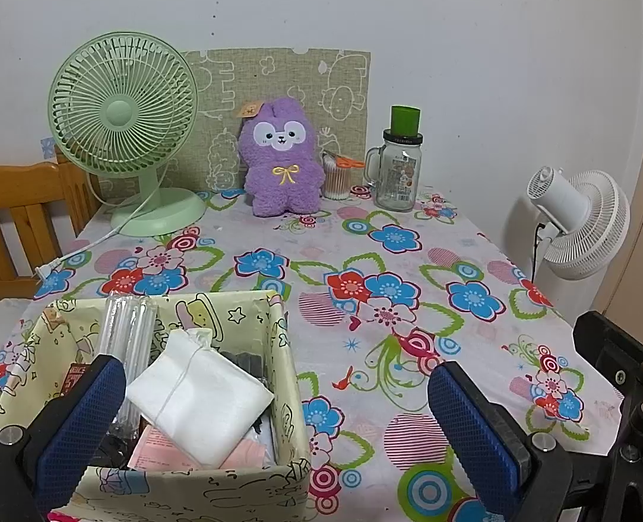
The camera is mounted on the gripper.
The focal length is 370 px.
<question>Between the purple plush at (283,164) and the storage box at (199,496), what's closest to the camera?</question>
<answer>storage box</answer>
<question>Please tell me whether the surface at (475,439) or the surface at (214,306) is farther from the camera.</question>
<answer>surface at (214,306)</answer>
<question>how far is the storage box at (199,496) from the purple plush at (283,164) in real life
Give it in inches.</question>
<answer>20.8</answer>
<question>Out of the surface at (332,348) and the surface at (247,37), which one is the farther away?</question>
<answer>surface at (247,37)</answer>
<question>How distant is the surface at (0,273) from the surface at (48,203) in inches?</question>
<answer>10.3</answer>
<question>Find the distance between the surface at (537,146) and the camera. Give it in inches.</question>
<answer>32.3</answer>
